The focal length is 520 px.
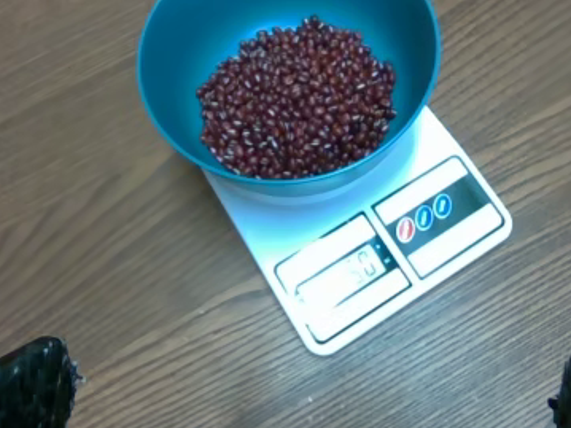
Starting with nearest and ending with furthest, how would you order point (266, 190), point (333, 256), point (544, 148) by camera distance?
point (266, 190)
point (333, 256)
point (544, 148)

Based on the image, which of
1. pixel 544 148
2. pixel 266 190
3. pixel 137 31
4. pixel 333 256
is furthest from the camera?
pixel 137 31

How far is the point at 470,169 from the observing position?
0.329 meters

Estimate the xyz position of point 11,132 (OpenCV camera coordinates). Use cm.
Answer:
(-21.0, -6.3, 41.1)

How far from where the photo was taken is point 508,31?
38.2 cm

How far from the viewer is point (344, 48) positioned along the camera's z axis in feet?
1.107

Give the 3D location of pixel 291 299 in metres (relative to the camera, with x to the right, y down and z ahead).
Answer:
(0.005, 0.052, 0.319)

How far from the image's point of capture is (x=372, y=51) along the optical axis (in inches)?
13.31

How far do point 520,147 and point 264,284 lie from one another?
0.201m

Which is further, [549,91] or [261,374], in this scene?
[549,91]

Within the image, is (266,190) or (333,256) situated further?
(333,256)

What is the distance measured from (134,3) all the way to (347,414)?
363mm

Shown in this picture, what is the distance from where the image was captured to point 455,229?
32.1 centimetres

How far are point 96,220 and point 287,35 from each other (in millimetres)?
186

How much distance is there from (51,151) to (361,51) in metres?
0.242

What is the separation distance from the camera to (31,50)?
1.432 ft

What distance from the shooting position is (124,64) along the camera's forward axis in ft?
1.373

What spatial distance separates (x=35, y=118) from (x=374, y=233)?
0.279 metres

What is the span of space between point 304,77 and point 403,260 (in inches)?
5.15

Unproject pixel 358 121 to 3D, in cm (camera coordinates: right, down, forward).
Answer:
(4.5, -5.6, 31.2)

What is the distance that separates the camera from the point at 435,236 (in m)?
0.321

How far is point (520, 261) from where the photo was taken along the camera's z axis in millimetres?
324

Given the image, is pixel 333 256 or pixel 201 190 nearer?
pixel 333 256
